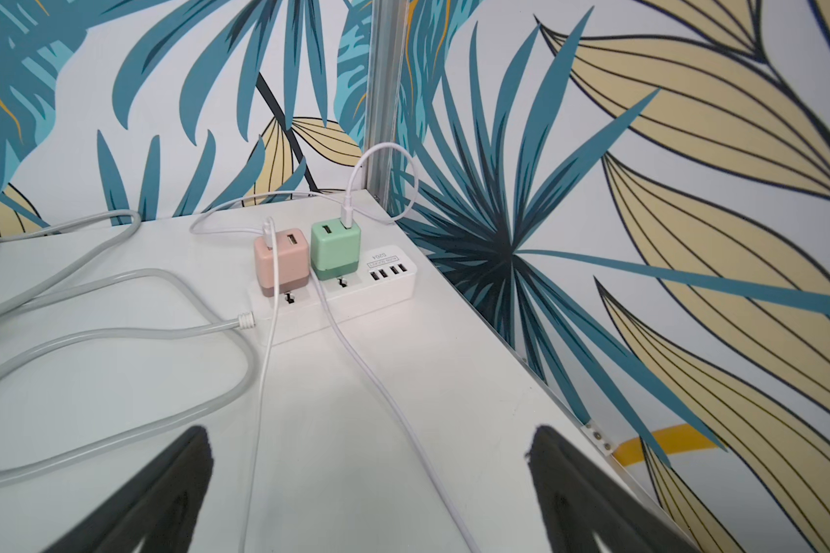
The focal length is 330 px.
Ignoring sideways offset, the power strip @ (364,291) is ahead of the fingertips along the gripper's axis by 8.0 inches.
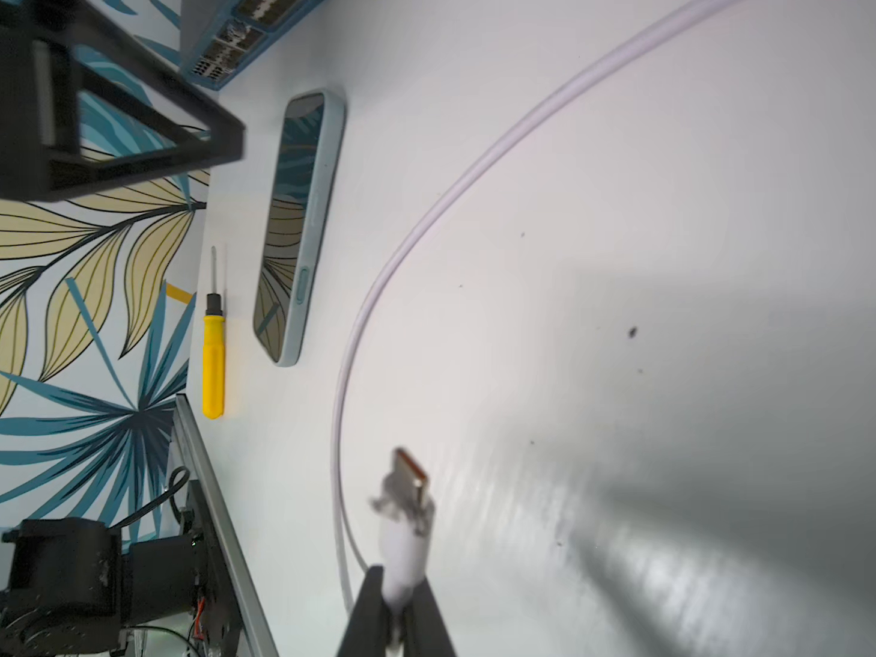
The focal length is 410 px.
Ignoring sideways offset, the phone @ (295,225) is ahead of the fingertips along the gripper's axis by 6.9 inches.
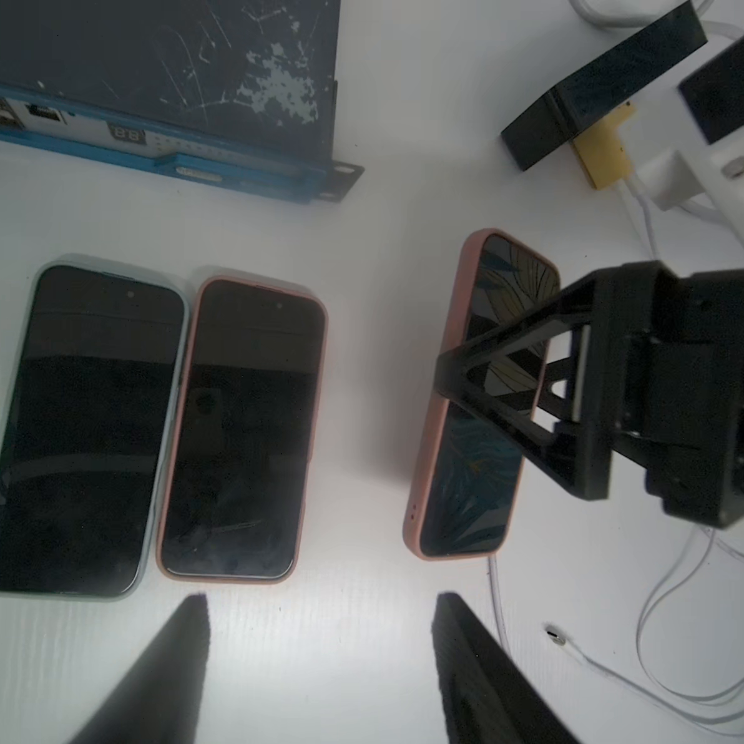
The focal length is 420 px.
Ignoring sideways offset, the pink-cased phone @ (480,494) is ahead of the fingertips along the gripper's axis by 3.7 inches.
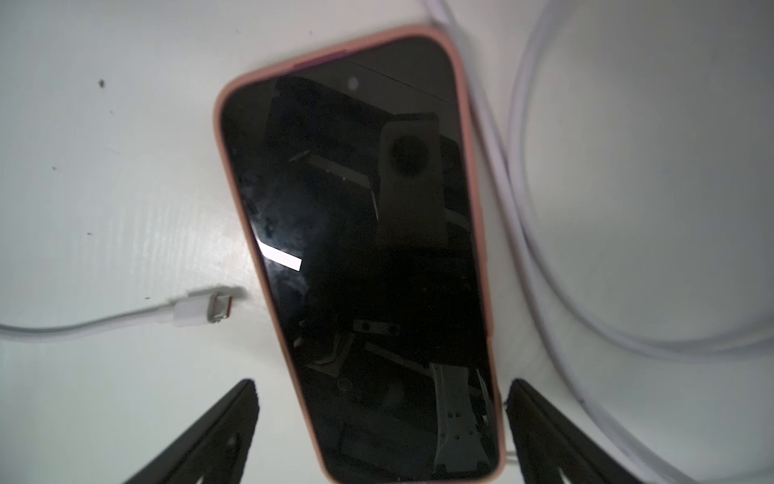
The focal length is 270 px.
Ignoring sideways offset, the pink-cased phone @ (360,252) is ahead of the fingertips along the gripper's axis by 0.6 inches.
